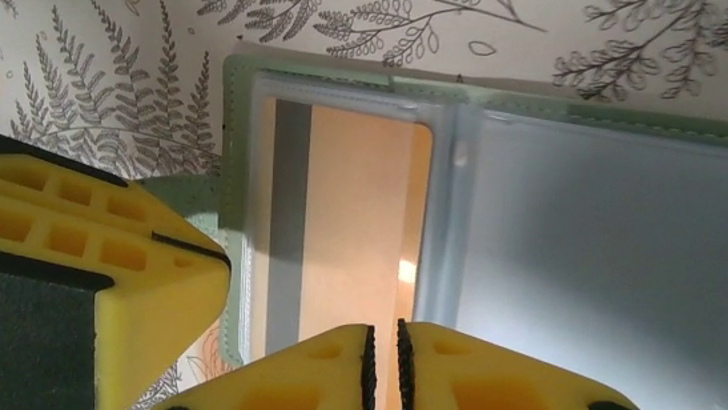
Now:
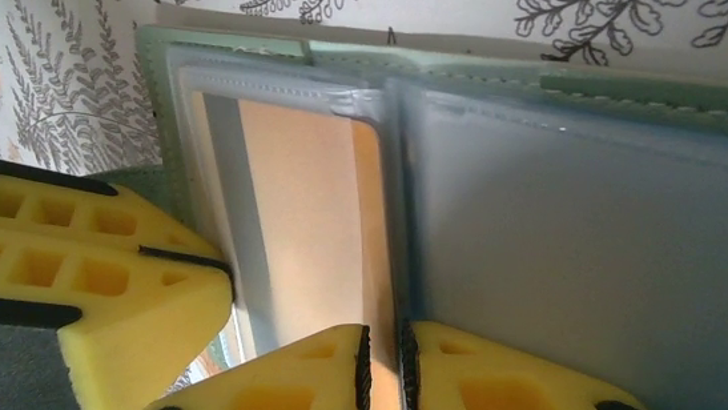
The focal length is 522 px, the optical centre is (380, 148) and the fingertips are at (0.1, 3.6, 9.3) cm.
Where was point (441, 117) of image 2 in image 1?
[493, 126]
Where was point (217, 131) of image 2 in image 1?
[282, 144]
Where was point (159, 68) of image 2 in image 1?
[239, 89]
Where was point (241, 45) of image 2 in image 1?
[331, 75]
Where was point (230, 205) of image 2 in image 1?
[278, 205]
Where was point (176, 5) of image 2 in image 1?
[258, 43]
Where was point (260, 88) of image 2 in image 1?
[337, 102]
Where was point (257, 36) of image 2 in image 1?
[345, 70]
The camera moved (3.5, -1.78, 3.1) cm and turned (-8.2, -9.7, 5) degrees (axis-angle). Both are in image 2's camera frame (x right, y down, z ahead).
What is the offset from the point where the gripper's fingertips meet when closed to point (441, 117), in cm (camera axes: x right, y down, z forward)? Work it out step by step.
Same point in image 1: (493, 126)
Lens distortion: small
Without the rotation = (493, 126) rotated by (8.2, 9.7, -5) degrees = (587, 32)
Parallax in x = 587 - 441 = 146 px
Pixels from centre = 587 - 380 = 207 px
Depth = (focal length · move right - pixels from centre · move ahead) / parallax = (522 · 3.5 - 207 · 3.1) / 146 = (1827 - 641.7) / 146 = 1185.3 / 146 = 8.1 cm
Right of the camera = (x - centre x) · depth / focal length = (441 - 380) · 8.1 / 522 = 0.9 cm
Down from the camera = (y - centre y) · depth / focal length = (117 - 148) · 8.1 / 522 = -0.5 cm
From the fingertips = (right, down, depth) - fingertips = (0.9, -0.5, 8.1) - (0.1, 3.6, 9.3) = (0.8, -4.1, -1.2) cm
Between the fingers? no
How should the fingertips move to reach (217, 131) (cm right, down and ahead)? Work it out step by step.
Same point in image 1: (282, 144)
Lens distortion: small
Without the rotation = (282, 144) rotated by (8.2, 9.7, -5) degrees = (368, 74)
Parallax in x = 368 - 217 = 151 px
Pixels from centre = 368 - 380 = -12 px
Depth = (focal length · move right - pixels from centre · move ahead) / parallax = (522 · 3.5 - (-12) · 3.1) / 151 = (1827 - (-37.2)) / 151 = 1864.2 / 151 = 12.3 cm
Right of the camera = (x - centre x) · depth / focal length = (217 - 380) · 12.3 / 522 = -3.8 cm
Down from the camera = (y - centre y) · depth / focal length = (131 - 148) · 12.3 / 522 = -0.4 cm
From the fingertips = (right, down, depth) - fingertips = (-3.8, -0.4, 12.3) - (0.1, 3.6, 9.3) = (-3.9, -4.0, 3.0) cm
Between the fingers? no
